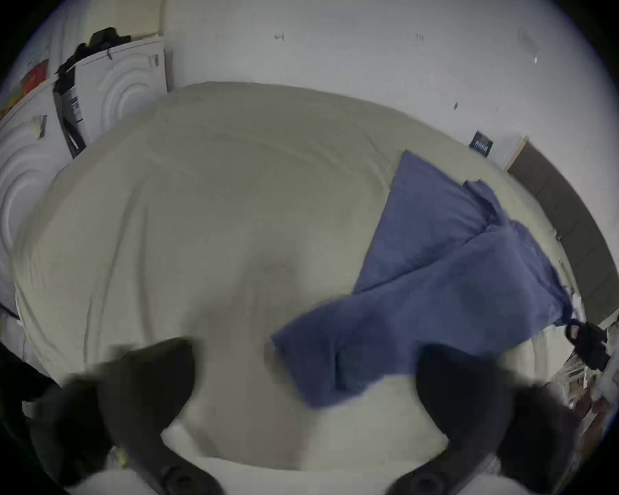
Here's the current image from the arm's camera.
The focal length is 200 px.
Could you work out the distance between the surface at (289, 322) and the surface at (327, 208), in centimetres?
My estimate is 12.7 cm.
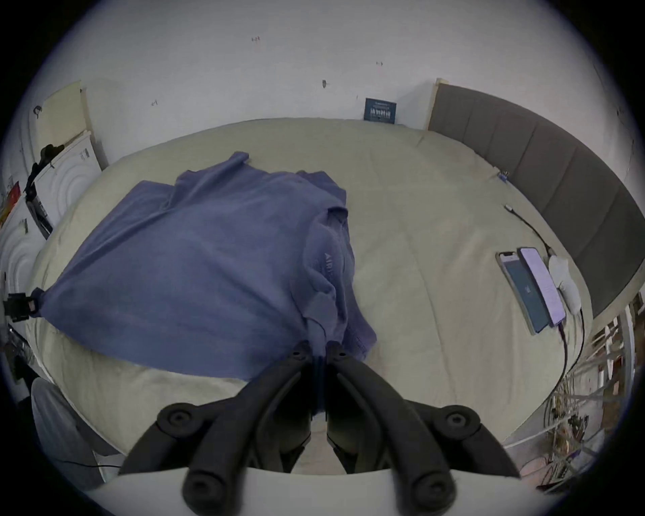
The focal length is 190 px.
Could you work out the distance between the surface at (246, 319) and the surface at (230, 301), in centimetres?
My estimate is 2.5 cm.
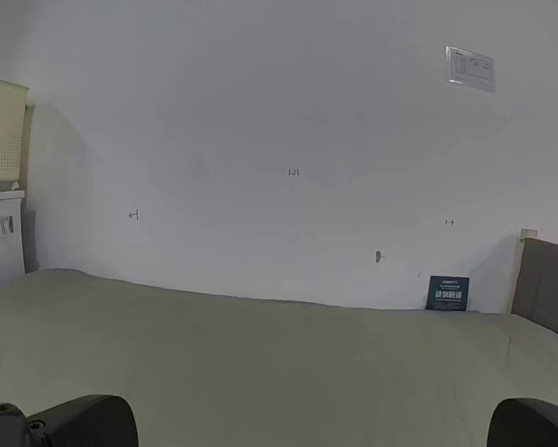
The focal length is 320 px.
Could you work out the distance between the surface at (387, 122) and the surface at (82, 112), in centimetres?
My estimate is 130.7 cm.
